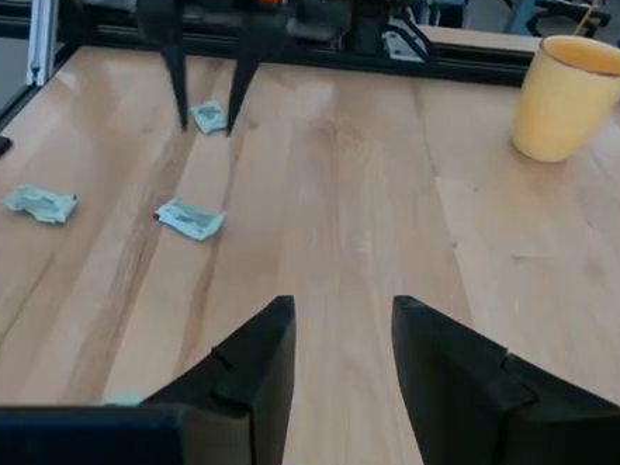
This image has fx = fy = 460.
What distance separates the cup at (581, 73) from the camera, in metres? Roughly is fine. 0.40 metres.
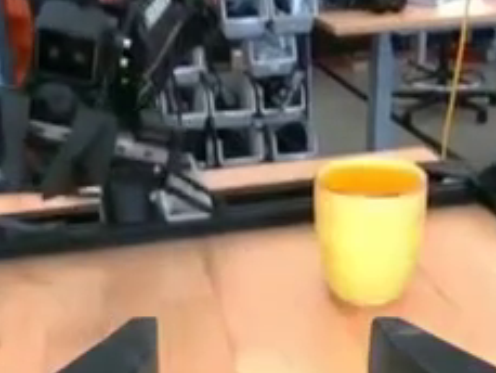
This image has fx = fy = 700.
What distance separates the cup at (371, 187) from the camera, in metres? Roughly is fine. 0.57 metres.
